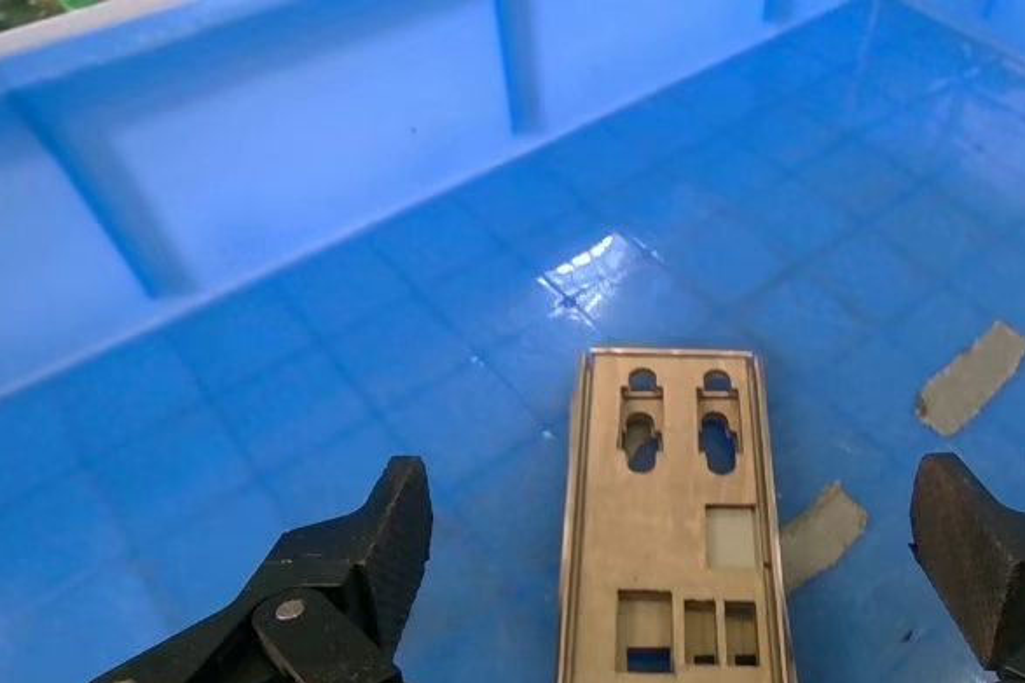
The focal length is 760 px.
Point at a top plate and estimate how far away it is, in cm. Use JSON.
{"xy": [678, 577], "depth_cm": 15.7}
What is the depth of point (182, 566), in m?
0.165
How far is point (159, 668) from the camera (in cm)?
9.7
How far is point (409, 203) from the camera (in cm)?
23.3
